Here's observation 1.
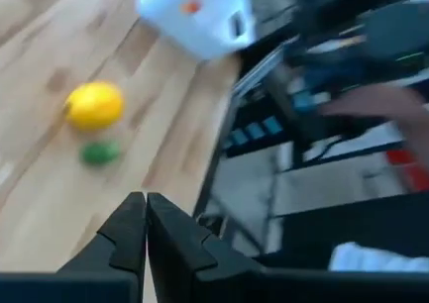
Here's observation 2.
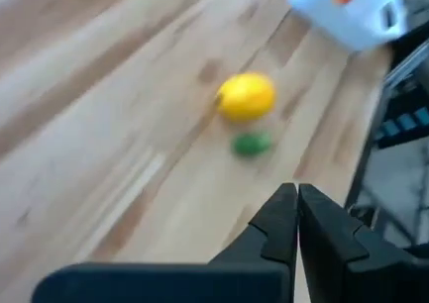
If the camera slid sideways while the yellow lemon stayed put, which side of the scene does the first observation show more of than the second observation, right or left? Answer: Right
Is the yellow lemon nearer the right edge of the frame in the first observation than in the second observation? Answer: No
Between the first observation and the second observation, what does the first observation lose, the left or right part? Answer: Left
